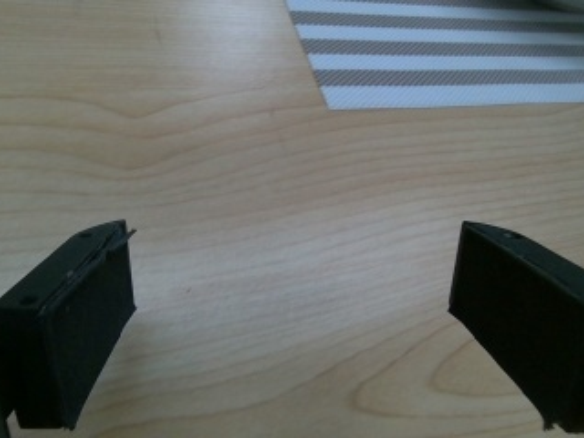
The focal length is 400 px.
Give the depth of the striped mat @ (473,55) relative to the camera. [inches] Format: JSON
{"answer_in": 9.1}
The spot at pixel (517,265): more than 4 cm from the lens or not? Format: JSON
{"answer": true}
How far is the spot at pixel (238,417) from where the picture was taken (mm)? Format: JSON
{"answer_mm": 112}
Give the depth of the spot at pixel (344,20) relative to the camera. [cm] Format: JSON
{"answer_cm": 21.8}
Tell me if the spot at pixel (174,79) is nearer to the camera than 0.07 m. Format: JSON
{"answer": false}
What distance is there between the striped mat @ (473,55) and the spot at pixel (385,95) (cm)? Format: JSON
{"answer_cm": 7.5}
